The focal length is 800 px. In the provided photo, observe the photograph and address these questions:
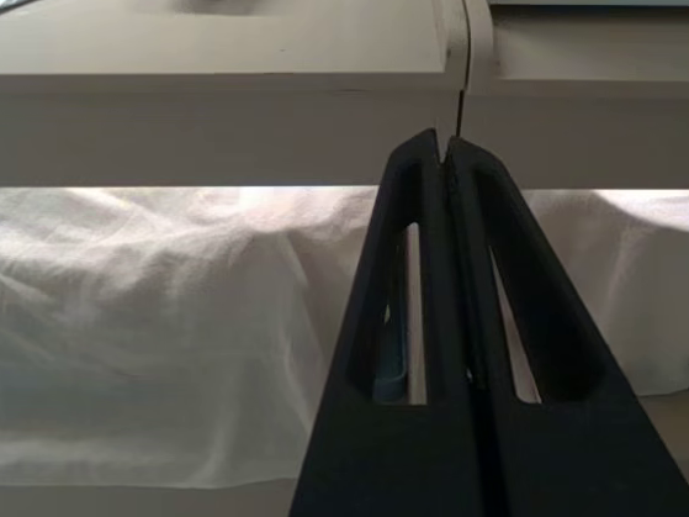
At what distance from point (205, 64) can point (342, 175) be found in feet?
0.405

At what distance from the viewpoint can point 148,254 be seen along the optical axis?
82.7 cm

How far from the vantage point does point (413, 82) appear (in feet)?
1.683

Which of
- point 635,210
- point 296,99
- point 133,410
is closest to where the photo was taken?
point 296,99

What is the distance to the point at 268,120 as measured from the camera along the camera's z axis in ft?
1.755

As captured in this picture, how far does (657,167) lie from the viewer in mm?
563

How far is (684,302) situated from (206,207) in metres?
0.500

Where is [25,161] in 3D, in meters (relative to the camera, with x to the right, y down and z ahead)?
(-0.222, -0.069, 0.562)

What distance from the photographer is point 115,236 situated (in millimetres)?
845

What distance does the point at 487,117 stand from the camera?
0.536 metres

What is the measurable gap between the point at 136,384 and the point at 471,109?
509 mm

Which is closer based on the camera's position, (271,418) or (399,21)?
(399,21)

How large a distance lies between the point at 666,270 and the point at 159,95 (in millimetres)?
535

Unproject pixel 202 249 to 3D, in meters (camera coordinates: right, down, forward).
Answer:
(-0.142, -0.010, 0.816)

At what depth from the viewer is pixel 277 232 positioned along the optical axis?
800 mm

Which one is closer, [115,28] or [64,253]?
[115,28]

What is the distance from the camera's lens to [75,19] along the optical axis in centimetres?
56.0
